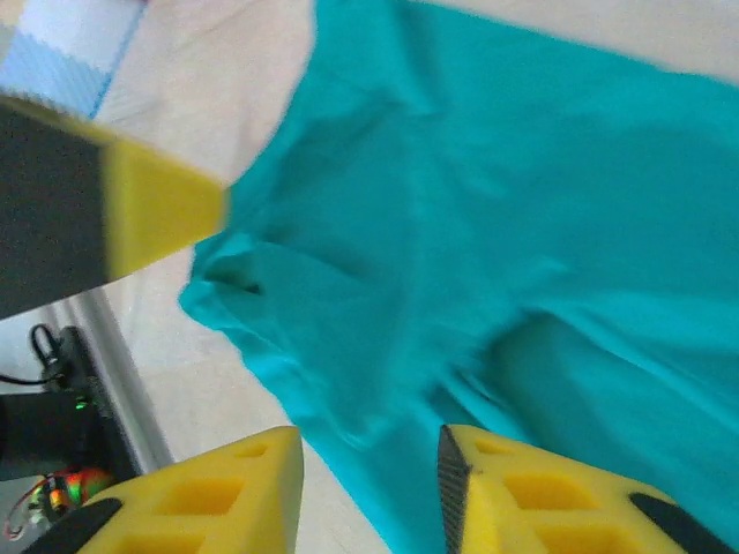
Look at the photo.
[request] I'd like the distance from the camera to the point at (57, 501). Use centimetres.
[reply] 35.0 centimetres.
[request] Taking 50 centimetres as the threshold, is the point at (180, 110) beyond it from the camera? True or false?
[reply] False.
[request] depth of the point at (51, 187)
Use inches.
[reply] 4.2 inches.
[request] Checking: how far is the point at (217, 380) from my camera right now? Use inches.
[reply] 11.3 inches.
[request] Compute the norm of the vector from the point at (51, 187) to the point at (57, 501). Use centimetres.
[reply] 35.2 centimetres.
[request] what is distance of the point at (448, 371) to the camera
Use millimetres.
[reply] 180 millimetres.
